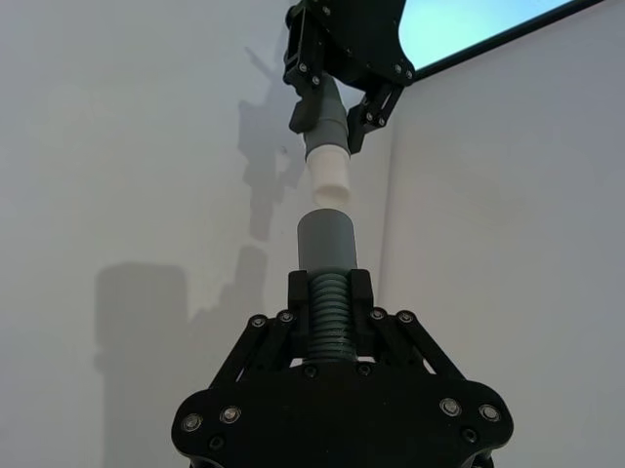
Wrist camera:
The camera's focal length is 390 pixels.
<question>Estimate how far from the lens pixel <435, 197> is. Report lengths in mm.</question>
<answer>Around 540 mm</answer>
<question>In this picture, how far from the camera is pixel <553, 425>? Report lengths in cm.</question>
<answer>Around 31.9 cm</answer>
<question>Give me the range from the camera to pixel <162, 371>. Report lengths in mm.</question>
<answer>Around 224 mm</answer>
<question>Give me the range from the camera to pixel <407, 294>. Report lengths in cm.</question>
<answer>Around 48.4 cm</answer>
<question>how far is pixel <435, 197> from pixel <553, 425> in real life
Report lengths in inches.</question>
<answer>Around 12.2 in</answer>
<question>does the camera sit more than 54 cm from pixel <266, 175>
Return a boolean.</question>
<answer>False</answer>
